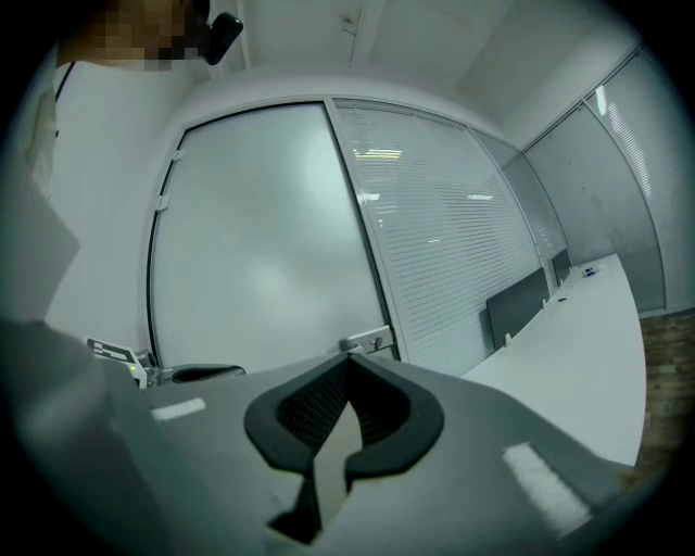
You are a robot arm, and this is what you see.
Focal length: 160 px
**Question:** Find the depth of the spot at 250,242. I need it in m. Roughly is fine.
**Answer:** 0.51 m

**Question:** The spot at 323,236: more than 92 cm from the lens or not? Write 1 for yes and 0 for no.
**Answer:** 0

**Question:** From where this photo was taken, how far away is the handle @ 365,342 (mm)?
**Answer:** 489 mm

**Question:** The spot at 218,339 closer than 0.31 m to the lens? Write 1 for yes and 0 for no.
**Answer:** 0

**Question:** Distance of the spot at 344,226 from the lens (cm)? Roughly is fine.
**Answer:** 58 cm

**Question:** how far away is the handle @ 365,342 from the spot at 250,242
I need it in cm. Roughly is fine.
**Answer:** 51 cm

